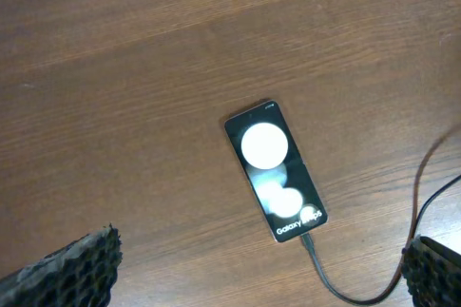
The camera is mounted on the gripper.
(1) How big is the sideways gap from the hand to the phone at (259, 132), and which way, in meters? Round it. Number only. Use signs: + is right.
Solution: -0.01
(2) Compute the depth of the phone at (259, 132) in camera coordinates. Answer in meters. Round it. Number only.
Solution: 0.38
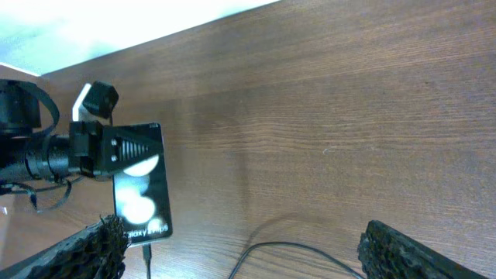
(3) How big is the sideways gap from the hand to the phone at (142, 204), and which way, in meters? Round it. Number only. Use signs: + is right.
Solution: -0.14
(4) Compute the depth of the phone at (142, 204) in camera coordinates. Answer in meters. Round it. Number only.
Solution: 0.33
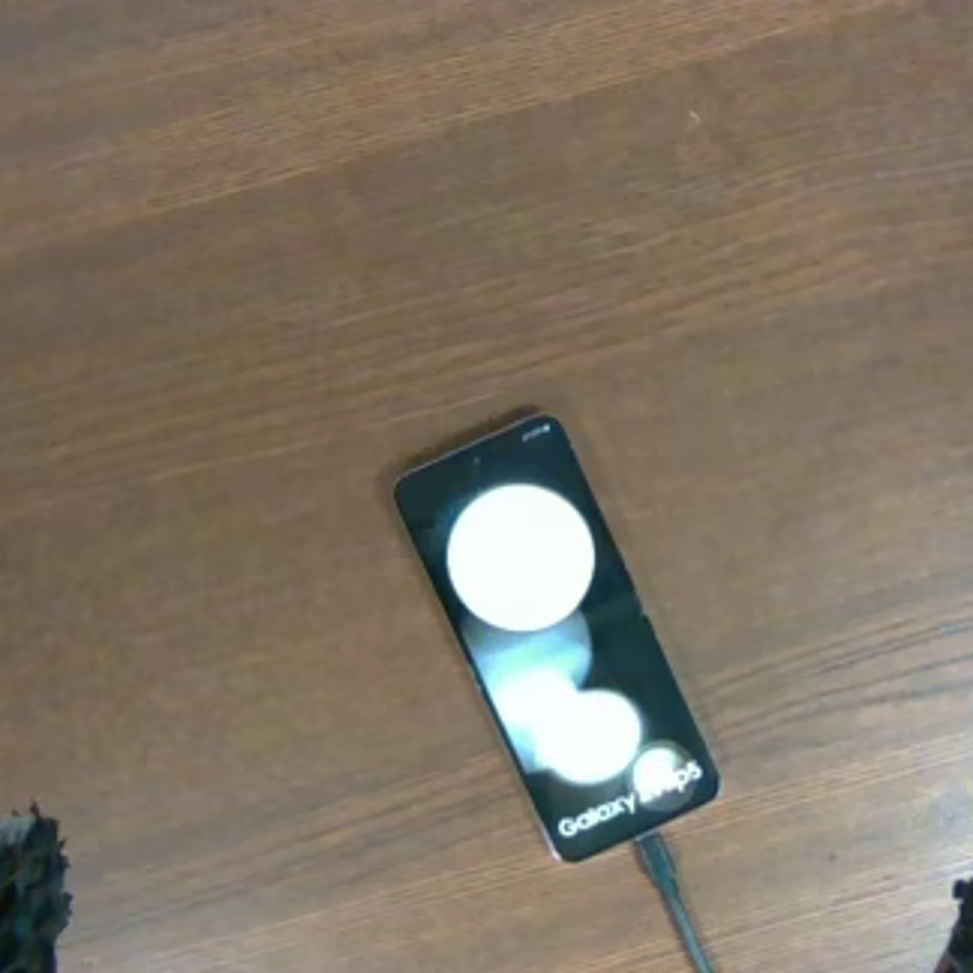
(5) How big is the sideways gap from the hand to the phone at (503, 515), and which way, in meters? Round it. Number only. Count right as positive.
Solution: -0.01
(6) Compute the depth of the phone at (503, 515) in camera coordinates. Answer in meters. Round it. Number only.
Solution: 0.38
